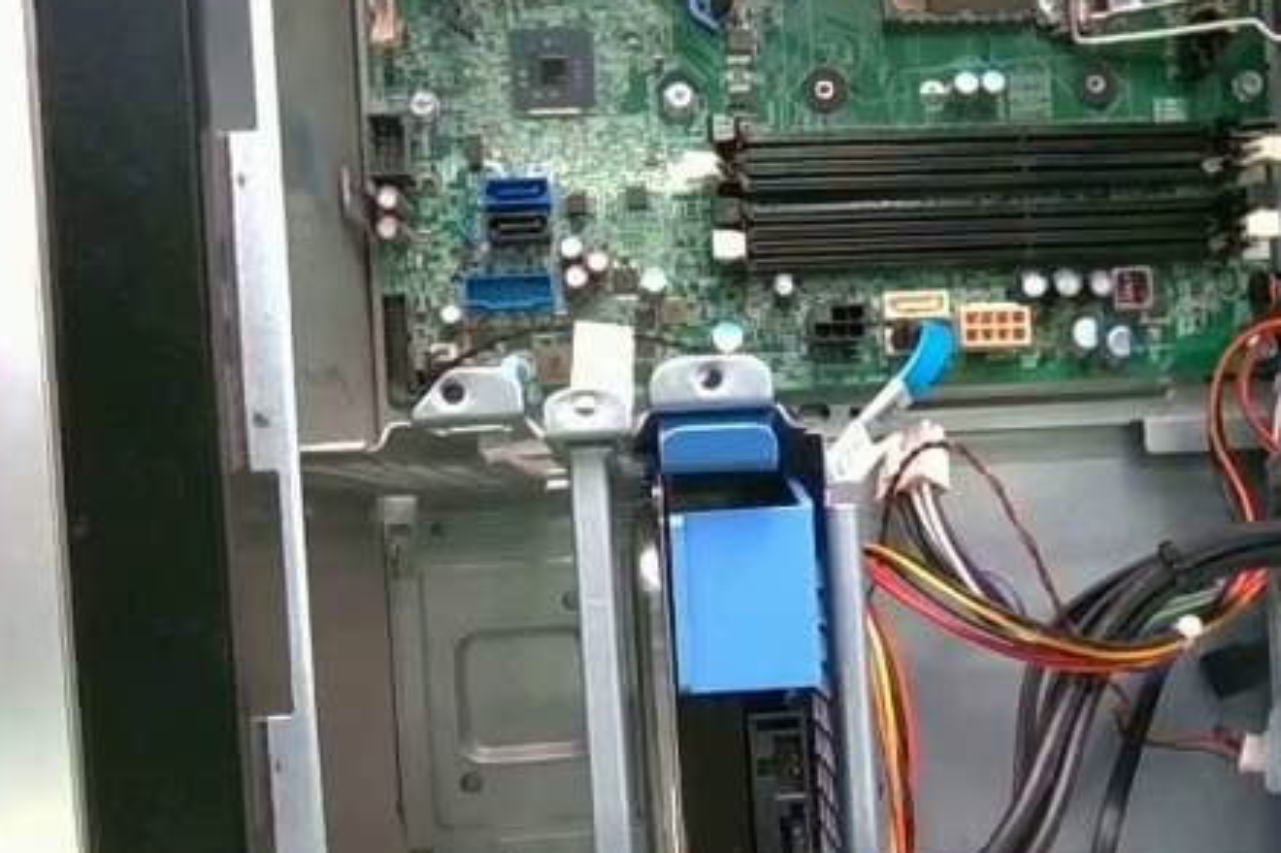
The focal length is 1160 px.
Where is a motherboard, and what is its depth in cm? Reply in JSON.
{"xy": [729, 85], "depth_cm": 31.0}
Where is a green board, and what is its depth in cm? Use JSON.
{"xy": [624, 158], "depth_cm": 30.7}
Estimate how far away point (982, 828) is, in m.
0.330
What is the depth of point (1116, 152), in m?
0.314
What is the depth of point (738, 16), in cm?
31.0
